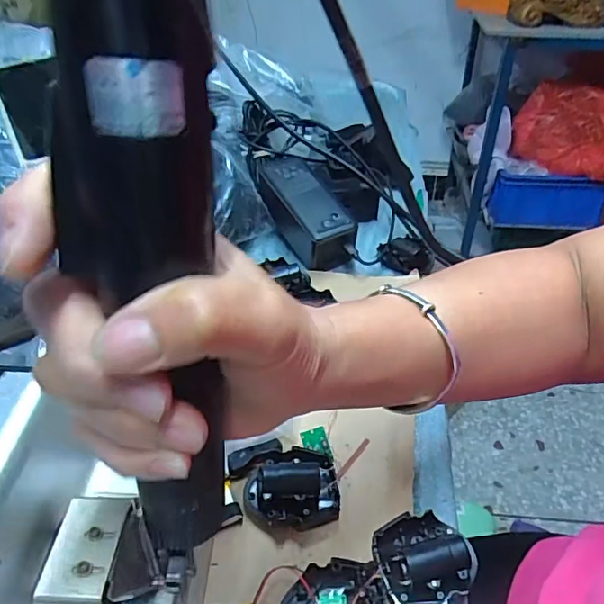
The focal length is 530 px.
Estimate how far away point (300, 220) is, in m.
0.525
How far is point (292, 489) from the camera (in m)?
0.327
